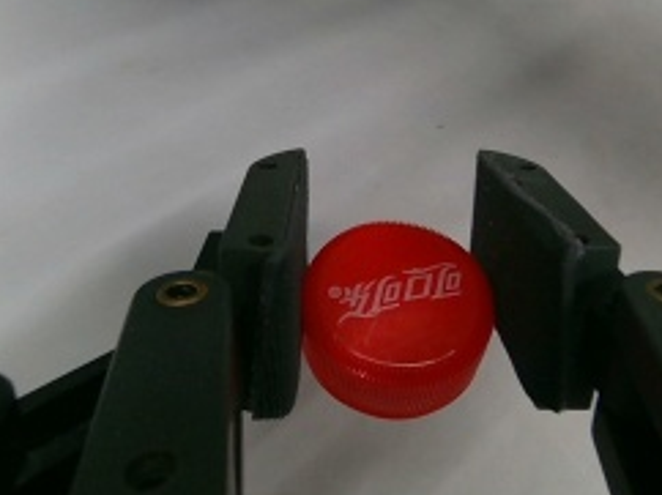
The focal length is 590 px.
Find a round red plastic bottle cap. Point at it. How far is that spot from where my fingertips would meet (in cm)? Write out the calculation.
Where the fingertips would meet: pixel (404, 231), depth: about 11.2 cm
Round red plastic bottle cap: pixel (398, 315), depth: about 8.8 cm
Ahead = object depth - fingertip depth = 8.8 - 11.2 = -2.4 cm
Right of the fingertips: about -0.3 cm
Down from the fingertips: about 1.1 cm
Straight-line distance = sqrt(ahead^2 + right^2 + down^2) = sqrt((-2.4)^2 + (-0.3)^2 + 1.1^2) = 2.7 cm
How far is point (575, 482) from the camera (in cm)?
12.6
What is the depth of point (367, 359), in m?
0.08
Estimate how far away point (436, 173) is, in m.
0.15
